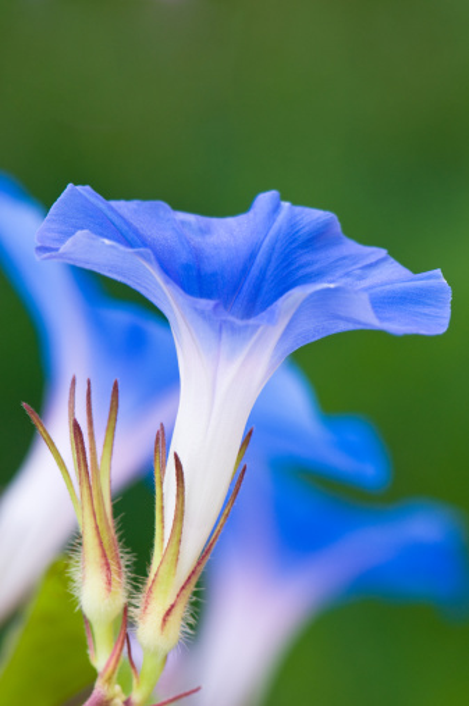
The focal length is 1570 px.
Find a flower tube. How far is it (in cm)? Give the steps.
Position in the image: (235, 310)
Endpoints: (38, 252), (444, 330)
Size in the image = sqrt((444 - 38)**2 + (330 - 252)**2) = 413 px
Real size ~ 3.7 cm
Depth = focal length * real size / size in the image = 1570 * 3.7 / 413 = 14.1 cm
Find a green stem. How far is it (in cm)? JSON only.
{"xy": [103, 642], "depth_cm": 13.6}
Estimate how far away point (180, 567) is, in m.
0.137
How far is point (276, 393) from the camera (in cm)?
18.4
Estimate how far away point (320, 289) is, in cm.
13.3
